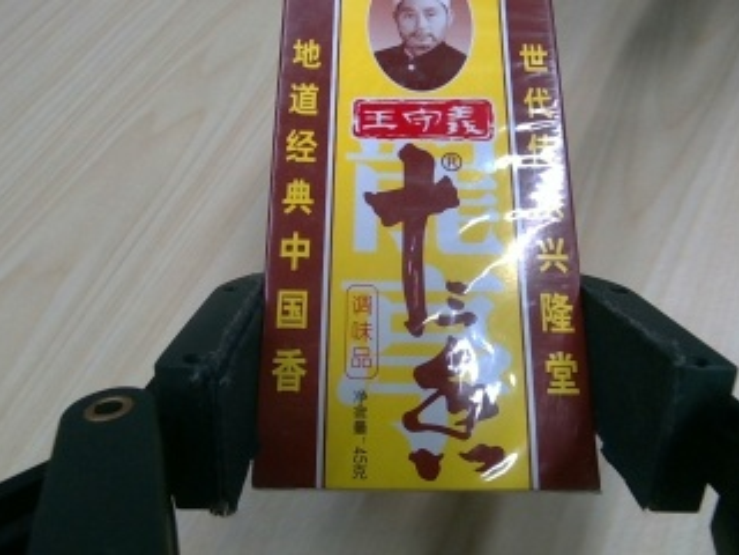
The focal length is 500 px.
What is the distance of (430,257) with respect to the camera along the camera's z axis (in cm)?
8.3

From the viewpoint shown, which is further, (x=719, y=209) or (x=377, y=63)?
(x=719, y=209)

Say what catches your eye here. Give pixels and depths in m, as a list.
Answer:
- seasoning box [426, 253]: 0.084 m

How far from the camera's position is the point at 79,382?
16.0cm

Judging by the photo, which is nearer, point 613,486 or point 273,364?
point 273,364

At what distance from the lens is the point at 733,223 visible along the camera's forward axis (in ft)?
0.494

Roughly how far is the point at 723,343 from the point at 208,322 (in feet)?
0.446

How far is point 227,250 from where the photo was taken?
174 mm

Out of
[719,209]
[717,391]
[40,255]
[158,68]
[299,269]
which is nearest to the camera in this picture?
[717,391]

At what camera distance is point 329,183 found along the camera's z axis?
8.7cm

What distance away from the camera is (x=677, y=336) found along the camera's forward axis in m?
0.068

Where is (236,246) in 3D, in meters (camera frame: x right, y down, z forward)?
(-0.046, -0.011, 0.175)

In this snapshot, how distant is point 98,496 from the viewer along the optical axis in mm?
49

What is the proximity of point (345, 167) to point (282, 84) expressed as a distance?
0.83 inches

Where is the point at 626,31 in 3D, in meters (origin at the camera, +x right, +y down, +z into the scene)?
(0.100, -0.095, 0.192)

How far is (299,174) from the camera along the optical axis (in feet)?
0.287

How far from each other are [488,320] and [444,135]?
3.4 cm

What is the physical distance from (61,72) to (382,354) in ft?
0.775
